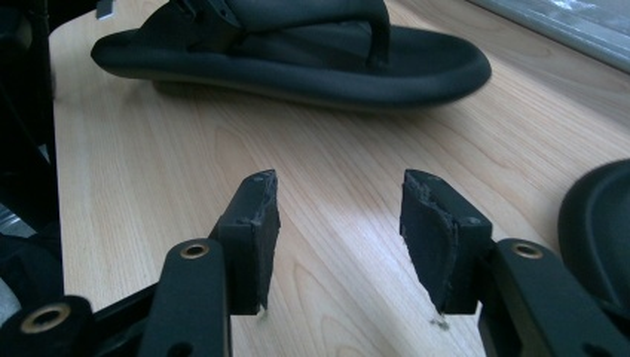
<question>Is pixel x=455, y=292 nearer the camera than pixel x=422, y=119, or is it the reverse? Tell me briefly.</question>
<answer>It looks like pixel x=455, y=292 is nearer.</answer>
<question>Is pixel x=201, y=21 more distant from the camera than 32 centimeters? True or false?</question>
<answer>false</answer>
<question>Say how far pixel x=321, y=246 is from pixel x=119, y=66. Answer in cm. Tell me briefly.</question>
<answer>19.6 centimeters or so.</answer>
<question>How far from the camera would you say pixel x=228, y=98 is (cm)? Tell me briefly.</question>
<answer>26.3 centimeters.</answer>
